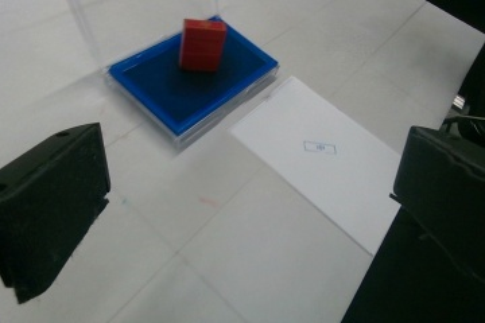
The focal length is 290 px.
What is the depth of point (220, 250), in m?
0.194
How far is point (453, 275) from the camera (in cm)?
22.1
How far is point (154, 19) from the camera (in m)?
0.297
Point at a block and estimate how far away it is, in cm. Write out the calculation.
Pixel: (202, 43)
Edges: (199, 70), (206, 18)
Apparent size = sqrt((206 - 199)^2 + (70 - 18)^2) = 52 px
Physical size: about 4.2 cm
Depth = focal length * physical size / apparent size = 290 * 4.2 / 52 = 23.4 cm
